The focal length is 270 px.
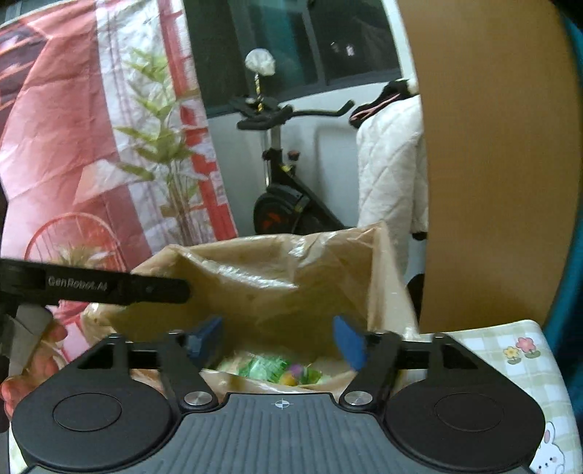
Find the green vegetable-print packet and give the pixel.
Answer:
(277,368)

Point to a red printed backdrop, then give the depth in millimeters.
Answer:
[91,146], 794 millimeters

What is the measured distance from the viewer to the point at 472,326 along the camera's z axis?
526 millimetres

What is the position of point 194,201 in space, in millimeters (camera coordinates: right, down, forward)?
(-374, -223, 1141)

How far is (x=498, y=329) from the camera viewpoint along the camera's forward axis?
382mm

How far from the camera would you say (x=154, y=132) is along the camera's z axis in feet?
3.12

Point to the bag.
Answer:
(277, 270)

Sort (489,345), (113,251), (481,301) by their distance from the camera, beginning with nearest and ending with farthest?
(489,345) → (481,301) → (113,251)

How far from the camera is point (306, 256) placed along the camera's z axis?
330 millimetres

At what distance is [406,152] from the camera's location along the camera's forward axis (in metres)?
0.62

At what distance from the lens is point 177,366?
0.07 m

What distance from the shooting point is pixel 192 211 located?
3.763 feet

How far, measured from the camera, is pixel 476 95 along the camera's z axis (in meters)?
0.33

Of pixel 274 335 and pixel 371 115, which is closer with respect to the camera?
pixel 274 335

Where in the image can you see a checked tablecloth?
(510, 350)

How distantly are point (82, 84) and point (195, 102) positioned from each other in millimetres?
514

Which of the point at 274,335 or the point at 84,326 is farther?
the point at 274,335

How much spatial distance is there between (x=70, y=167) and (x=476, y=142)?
1205mm

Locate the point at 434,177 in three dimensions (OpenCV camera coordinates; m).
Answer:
(0.311, -0.151, 0.472)

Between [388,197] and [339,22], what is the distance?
47.22 inches

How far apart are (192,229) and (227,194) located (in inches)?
22.07

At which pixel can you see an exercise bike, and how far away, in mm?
(284, 190), 1327 mm
